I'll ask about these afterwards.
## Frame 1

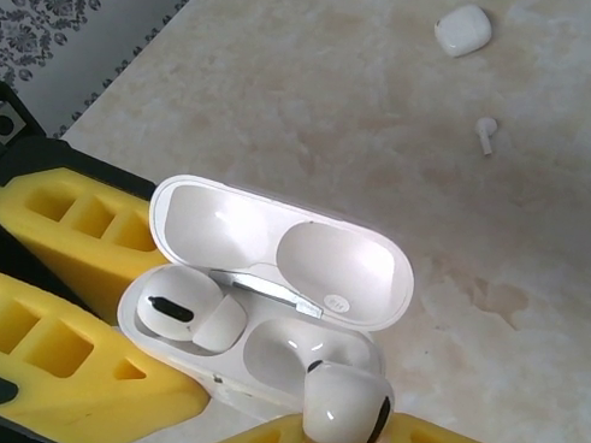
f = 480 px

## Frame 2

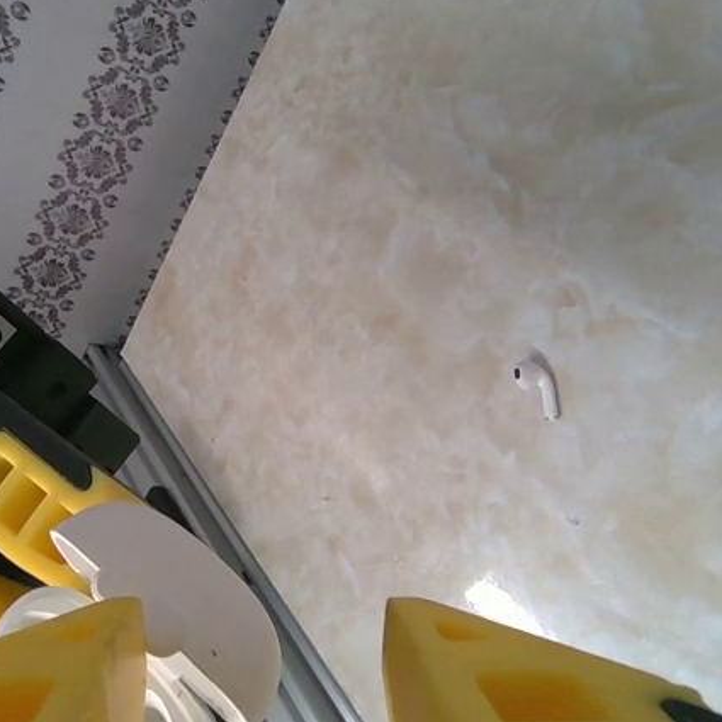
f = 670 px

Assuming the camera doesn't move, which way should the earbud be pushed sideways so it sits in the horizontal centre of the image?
left
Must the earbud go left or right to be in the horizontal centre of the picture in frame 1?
right
